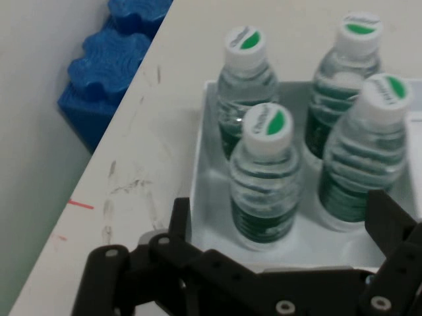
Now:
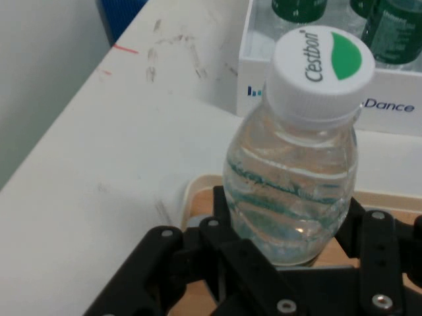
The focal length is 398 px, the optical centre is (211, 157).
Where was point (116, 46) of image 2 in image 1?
[71, 201]
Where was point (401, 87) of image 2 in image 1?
hidden
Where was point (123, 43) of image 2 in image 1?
[78, 196]
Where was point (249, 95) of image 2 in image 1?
hidden
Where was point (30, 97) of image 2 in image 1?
[0, 233]
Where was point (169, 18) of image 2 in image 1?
[124, 158]
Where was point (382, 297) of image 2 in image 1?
on the gripper
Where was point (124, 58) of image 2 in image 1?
[80, 216]
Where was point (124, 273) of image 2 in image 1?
on the gripper
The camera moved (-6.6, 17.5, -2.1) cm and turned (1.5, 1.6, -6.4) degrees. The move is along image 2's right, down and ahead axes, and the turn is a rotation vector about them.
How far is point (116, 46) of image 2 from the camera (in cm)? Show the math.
Same point in image 1: (71, 201)
Lens distortion: small
Without the rotation = (71, 201) rotated by (-1.5, -1.6, 6.4) degrees = (53, 195)
Disparity in y = 195 - 46 = 149 px
Pixels from centre = 195 - 157 = 38 px
Depth = (focal length × move down - pixels from centre × move ahead) / disparity = (398 × 17.5 - 38 × (-2.1)) / 149 = (6965 - (-79.8)) / 149 = 7044.8 / 149 = 47.3 cm
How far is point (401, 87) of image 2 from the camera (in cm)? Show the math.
Same point in image 1: hidden, so can't triangulate
Estimated depth ≈ 34.5 cm
